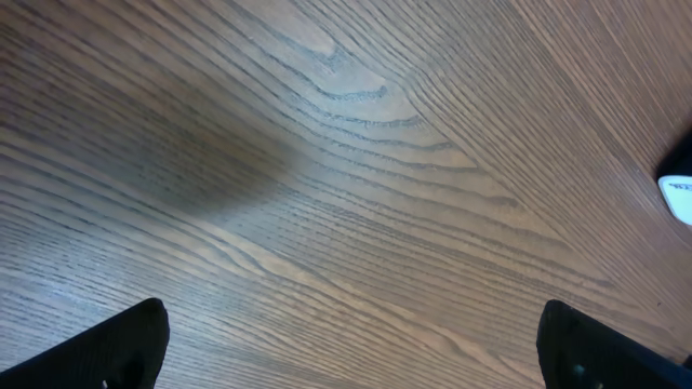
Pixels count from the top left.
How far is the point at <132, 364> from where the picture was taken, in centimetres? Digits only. 8.4
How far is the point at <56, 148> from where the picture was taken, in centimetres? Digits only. 16.4
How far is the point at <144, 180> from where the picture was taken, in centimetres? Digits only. 18.1
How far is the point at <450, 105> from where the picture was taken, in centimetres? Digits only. 22.8
